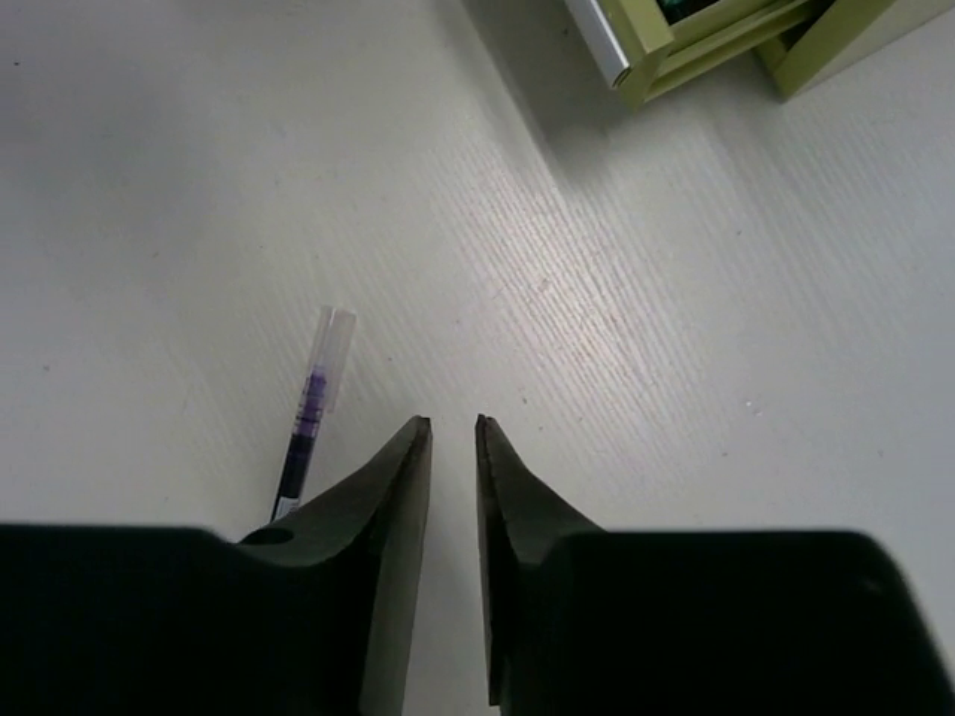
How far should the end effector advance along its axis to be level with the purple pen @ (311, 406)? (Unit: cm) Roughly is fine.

6 cm

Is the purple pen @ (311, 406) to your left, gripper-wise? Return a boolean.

True

